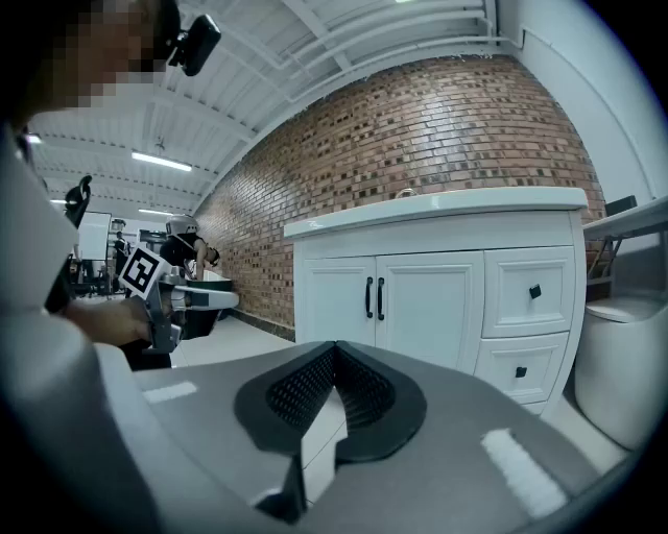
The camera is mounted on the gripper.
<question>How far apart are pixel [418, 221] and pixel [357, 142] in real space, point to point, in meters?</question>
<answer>0.986 meters</answer>
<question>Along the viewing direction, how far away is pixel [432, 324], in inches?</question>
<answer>14.4 inches</answer>
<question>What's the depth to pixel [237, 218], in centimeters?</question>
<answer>192.1 centimeters</answer>
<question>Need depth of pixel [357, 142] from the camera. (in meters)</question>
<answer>0.982 meters</answer>
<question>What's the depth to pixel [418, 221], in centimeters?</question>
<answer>39.1 centimeters</answer>
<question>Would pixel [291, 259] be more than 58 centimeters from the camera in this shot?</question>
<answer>yes</answer>
